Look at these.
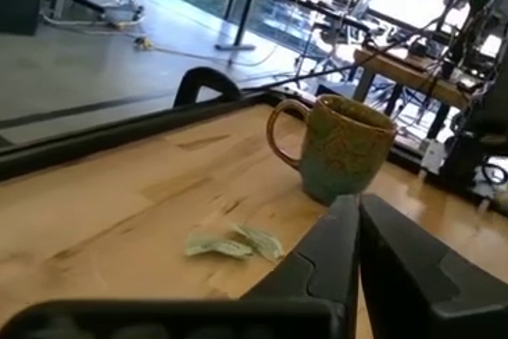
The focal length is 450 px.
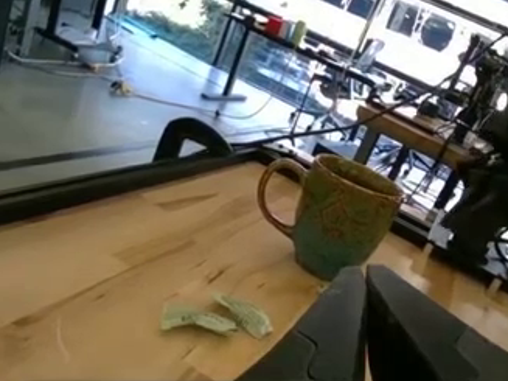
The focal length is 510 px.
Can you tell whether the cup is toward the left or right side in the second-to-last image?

right

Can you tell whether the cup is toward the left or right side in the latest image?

right

